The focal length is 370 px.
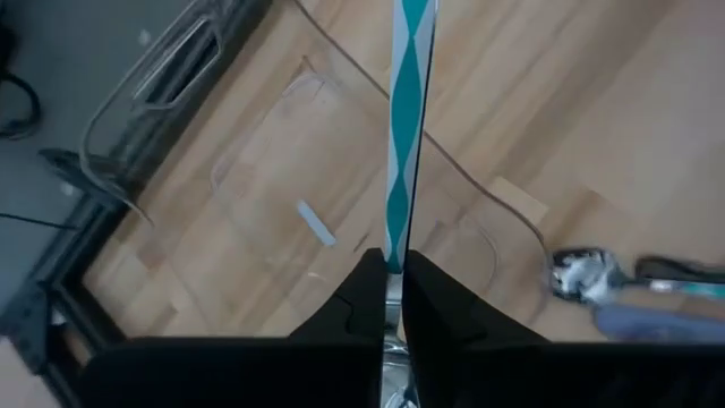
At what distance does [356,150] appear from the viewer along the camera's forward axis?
28.1 centimetres

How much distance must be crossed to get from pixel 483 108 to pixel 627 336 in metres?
0.170

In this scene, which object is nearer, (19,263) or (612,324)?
(612,324)

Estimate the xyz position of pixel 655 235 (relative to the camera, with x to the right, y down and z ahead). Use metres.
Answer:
(0.179, 0.017, 0.224)

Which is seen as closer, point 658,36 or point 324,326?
point 324,326

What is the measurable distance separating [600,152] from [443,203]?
0.106 m

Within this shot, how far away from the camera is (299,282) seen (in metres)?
0.279

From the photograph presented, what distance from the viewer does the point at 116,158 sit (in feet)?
1.072

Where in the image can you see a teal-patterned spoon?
[404, 125]

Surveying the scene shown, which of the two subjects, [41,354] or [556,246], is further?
[41,354]

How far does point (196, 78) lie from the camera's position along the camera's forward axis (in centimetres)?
32.9

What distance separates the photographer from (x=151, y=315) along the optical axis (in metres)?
0.315

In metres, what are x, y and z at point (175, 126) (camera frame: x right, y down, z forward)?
(-0.173, -0.074, 0.332)

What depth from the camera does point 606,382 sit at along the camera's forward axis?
0.036 meters

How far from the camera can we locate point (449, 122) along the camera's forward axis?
26.6 centimetres

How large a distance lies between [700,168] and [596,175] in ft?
0.186

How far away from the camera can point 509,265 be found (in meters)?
0.244

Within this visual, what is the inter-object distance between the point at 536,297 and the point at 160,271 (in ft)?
0.985
